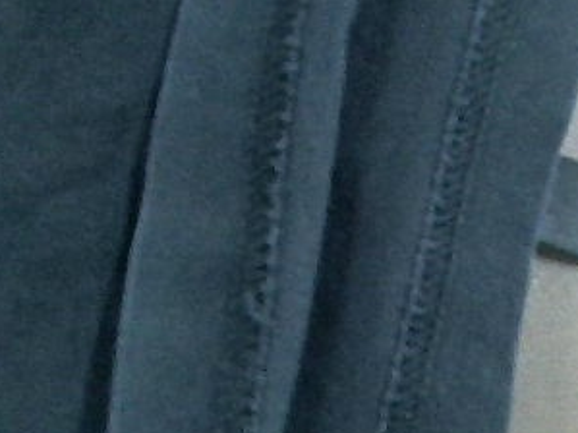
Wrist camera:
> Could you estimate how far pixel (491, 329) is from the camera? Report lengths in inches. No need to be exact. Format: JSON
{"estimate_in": 6}
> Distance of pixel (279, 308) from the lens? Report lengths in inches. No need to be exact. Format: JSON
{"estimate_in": 6}
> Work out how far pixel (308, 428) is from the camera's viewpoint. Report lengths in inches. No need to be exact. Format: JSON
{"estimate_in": 6}
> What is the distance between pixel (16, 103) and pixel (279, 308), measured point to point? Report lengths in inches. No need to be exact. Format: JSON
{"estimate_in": 2}
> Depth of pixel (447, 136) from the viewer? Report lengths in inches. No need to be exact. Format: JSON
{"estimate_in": 6}
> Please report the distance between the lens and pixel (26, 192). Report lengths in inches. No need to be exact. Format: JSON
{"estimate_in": 6}
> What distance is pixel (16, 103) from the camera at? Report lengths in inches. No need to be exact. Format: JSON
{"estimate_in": 6}
